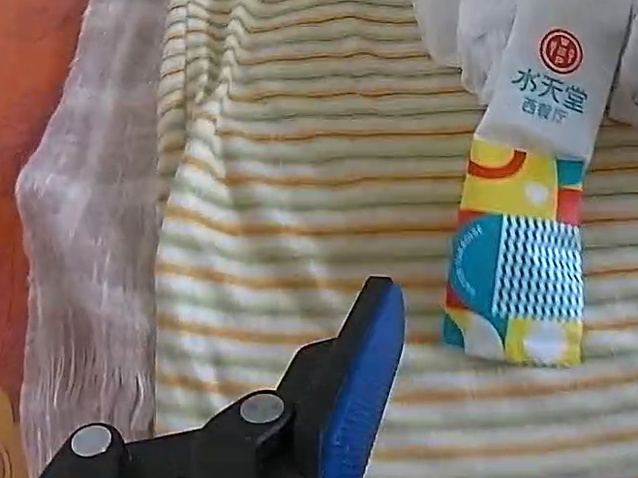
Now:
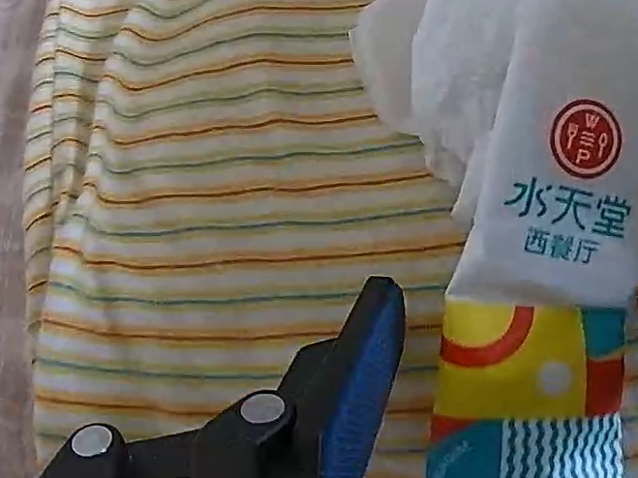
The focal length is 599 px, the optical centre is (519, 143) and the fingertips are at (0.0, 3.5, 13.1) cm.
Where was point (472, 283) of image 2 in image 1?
[490, 129]
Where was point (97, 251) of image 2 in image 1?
[224, 127]
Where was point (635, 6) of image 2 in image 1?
out of view
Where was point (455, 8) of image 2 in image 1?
out of view
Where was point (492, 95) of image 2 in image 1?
[506, 31]
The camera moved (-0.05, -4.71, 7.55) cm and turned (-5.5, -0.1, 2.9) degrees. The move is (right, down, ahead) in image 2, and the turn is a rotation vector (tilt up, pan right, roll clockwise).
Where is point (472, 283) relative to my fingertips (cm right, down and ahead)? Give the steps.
Same point in image 1: (490, 129)
Lens distortion: small
With the camera's turn undone = (490, 129) rotated by (5.5, 0.1, -2.9) degrees = (489, 73)
Shift in y = 73 - 283 = -210 px
Pixels from centre = 73 - 143 = -70 px
Depth = (focal length * move down - pixels from centre * move ahead) / shift = (599 * (-4.71) - (-70) * 7.55) / (-210) = (-2821.29 - (-528.5)) / (-210) = -2292.79 / (-210) = 10.9 cm
Right of the camera = (x - centre x) * depth / focal length = (472 - 519) * 10.9 / 599 = -0.9 cm
Down from the camera = (y - centre y) * depth / focal length = (283 - 143) * 10.9 / 599 = 2.5 cm
Offset = (right, down, depth) - fingertips = (-0.9, 2.5, 10.9) - (0.0, 3.5, 13.1) = (-0.9, -1.0, -2.2) cm
Would closing now pinch that exact spot? maybe
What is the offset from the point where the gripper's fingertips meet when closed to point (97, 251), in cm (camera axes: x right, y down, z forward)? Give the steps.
Same point in image 1: (224, 127)
Lens distortion: too large to triangulate
Estimated depth ~ 12.2 cm
Right of the camera ~ -10.7 cm
Down from the camera ~ 2.7 cm
Offset = (right, down, depth) - fingertips = (-10.7, 2.7, 12.2) - (0.0, 3.5, 13.1) = (-10.7, -0.8, -0.9) cm
Would closing now pinch that exact spot? no
